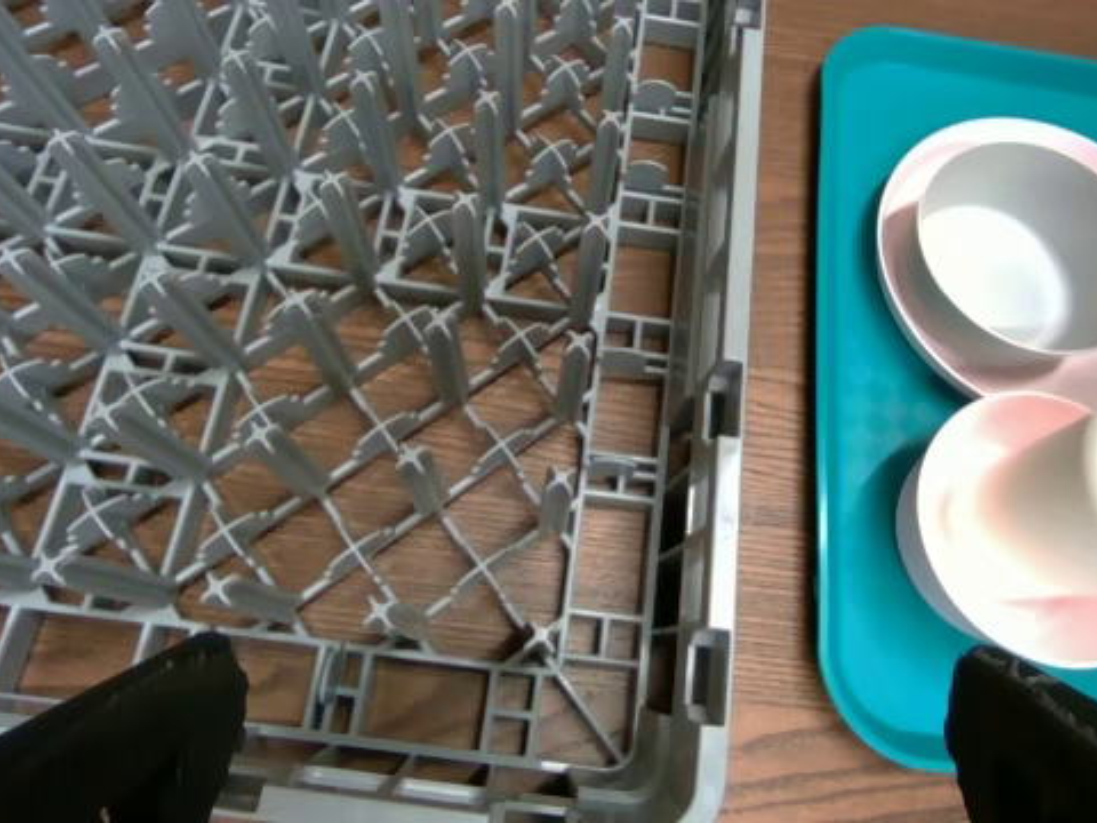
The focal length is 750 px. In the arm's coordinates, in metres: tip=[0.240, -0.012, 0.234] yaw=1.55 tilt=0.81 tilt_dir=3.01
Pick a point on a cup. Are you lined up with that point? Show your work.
Cup: pixel (1031, 238)
Spot straight below the gripper: (532, 678)
Gap right in the image ~ 0.270 m
Gap up in the image ~ 0.235 m
Image right, in the arm's axes = (cos(yaw), sin(yaw)) = (cos(1.55), sin(1.55)) = (0.021, 1.000)
Image up, in the arm's axes = (-sin(yaw), cos(yaw)) = (-1.000, 0.021)
Move = gap right * image right + gap up * image up = 0.270 * (0.021, 1.000) + 0.235 * (-1.000, 0.021) = (-0.229, 0.275) m
Goal = tip + move = (0.240, -0.012) + (-0.229, 0.275) = (0.011, 0.263) m
Distance to move = sqrt((-0.229)**2 + 0.275**2) = 0.358 m
Lined up (within 0.02 m)? 0.358 >= 0.02, so no
